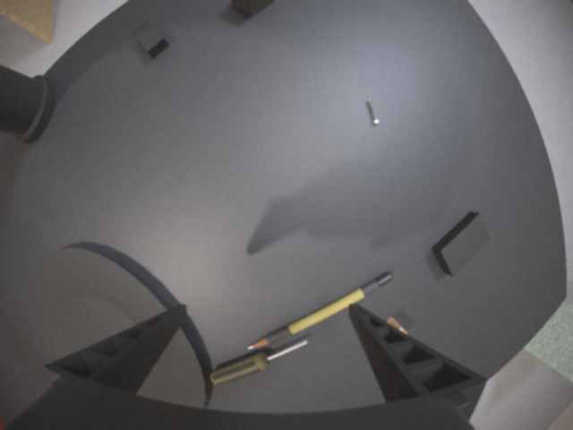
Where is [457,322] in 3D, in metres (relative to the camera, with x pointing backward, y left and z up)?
(-0.225, -0.193, -0.121)

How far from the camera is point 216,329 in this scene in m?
0.22

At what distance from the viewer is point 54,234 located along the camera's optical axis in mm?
212

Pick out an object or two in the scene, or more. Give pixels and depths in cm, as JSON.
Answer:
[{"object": "pen", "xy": [325, 311], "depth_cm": 21.2}, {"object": "plate", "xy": [104, 308], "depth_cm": 21.5}, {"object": "screwdriver", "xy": [246, 366], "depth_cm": 20.6}, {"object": "block", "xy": [461, 244], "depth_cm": 20.0}, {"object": "bolt", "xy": [372, 112], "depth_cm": 20.4}]

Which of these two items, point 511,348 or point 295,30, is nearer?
point 295,30

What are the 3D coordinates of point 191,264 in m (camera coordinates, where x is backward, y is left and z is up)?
(-0.216, 0.086, -0.045)

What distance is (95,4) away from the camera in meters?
0.89

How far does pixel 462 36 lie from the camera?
20.0 centimetres

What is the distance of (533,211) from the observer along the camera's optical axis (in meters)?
0.22

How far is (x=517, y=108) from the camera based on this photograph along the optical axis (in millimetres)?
207

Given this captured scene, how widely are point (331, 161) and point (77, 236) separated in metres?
0.28

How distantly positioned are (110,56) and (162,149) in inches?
5.65

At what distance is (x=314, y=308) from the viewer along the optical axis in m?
0.22

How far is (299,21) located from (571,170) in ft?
7.30

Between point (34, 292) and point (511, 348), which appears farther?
point (511, 348)

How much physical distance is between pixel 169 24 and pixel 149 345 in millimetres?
286

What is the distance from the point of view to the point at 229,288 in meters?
0.22
